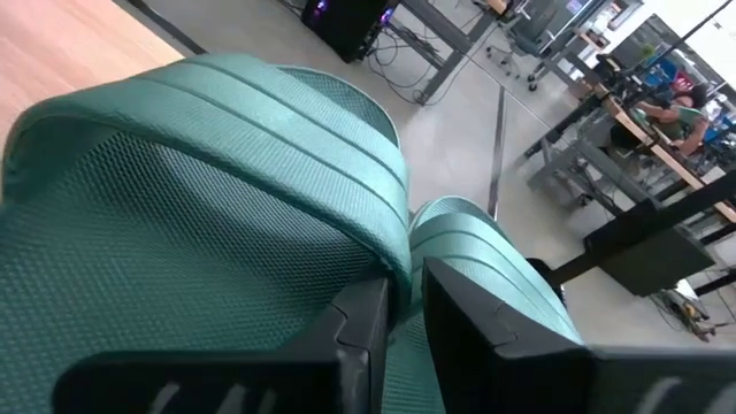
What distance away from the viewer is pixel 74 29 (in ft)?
0.572

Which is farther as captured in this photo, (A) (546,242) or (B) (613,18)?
(B) (613,18)

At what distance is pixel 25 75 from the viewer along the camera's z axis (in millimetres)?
147

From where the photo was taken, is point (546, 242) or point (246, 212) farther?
point (546, 242)

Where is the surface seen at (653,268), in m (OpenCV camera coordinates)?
(2.377, 0.512, 3.134)

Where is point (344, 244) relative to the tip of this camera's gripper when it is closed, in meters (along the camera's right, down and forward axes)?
(-0.022, -0.005, 0.034)

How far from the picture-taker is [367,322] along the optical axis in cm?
6.7

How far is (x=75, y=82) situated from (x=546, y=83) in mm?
5664

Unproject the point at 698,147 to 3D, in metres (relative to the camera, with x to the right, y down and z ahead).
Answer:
(2.732, -0.510, 3.103)

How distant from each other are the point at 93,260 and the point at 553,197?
3732mm

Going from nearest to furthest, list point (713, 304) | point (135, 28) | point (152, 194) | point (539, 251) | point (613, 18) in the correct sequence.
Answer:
point (152, 194), point (135, 28), point (539, 251), point (613, 18), point (713, 304)

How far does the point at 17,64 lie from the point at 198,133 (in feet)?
0.408

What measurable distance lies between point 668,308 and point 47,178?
4.743m

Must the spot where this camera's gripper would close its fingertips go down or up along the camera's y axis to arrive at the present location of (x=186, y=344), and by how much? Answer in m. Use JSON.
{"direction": "down", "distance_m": 0.022}

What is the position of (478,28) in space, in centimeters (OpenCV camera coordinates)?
(75.4, -129.3, 265.9)

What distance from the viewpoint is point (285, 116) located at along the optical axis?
113 mm

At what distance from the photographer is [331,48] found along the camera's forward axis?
8.640ft

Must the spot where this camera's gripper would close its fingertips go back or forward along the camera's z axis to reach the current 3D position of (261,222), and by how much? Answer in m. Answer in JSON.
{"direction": "forward", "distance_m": 0.028}

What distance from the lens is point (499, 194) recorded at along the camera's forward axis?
108.38 inches

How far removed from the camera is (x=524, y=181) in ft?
10.657

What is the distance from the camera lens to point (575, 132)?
3.289 metres

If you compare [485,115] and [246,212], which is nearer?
[246,212]

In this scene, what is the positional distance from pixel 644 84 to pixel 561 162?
0.861 m

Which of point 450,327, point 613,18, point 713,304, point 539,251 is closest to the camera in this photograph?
point 450,327

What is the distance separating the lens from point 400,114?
256.8cm

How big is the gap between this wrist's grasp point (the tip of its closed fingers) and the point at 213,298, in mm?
64

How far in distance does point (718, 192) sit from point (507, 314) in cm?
205.0
